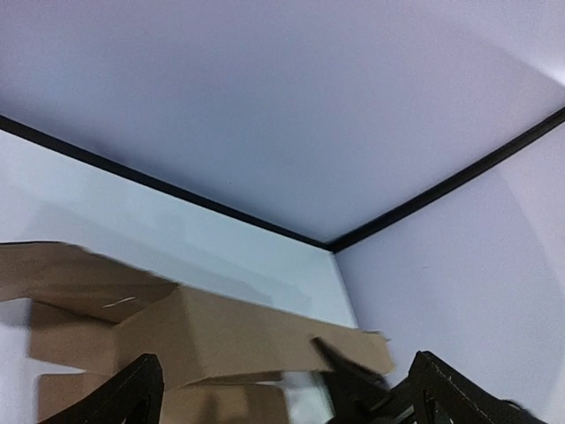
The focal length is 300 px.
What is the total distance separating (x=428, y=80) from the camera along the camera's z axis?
0.427 meters

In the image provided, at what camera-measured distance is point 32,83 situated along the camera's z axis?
0.843ft

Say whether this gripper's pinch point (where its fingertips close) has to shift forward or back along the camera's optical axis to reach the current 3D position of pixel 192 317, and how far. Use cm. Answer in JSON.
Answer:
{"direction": "forward", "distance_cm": 8.7}

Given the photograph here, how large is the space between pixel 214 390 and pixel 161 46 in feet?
1.359

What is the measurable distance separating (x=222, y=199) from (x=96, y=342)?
364mm

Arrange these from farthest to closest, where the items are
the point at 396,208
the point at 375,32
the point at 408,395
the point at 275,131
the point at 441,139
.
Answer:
the point at 396,208
the point at 441,139
the point at 275,131
the point at 375,32
the point at 408,395

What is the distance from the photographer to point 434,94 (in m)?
0.455

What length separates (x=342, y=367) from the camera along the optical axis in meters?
0.211

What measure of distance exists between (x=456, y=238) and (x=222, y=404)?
27.41 inches

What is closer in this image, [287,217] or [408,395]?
[408,395]

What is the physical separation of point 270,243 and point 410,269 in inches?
16.39

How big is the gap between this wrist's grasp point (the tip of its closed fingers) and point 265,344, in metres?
0.117

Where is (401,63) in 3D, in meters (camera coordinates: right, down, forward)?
(0.188, -0.223, 0.387)

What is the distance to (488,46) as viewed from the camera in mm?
372

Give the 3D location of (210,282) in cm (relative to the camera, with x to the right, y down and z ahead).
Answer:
(-9.5, 10.2, 43.5)

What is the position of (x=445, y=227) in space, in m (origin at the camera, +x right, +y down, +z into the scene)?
(0.467, 0.039, 0.740)

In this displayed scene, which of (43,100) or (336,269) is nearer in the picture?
(43,100)

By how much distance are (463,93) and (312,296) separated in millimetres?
532

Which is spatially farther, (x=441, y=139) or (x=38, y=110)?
(x=441, y=139)

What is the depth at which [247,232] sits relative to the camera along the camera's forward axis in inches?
22.92

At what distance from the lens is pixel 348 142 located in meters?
0.522

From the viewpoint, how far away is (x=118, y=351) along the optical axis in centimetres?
25.8

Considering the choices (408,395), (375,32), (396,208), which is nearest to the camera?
(408,395)

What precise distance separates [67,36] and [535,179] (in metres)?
1.004

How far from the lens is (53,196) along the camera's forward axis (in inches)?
11.29

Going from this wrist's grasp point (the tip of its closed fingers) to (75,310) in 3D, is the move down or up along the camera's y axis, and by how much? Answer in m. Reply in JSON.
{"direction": "down", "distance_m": 0.042}

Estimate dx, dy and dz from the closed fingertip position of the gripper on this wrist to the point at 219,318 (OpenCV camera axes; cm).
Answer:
(-4.0, 1.7, 10.1)
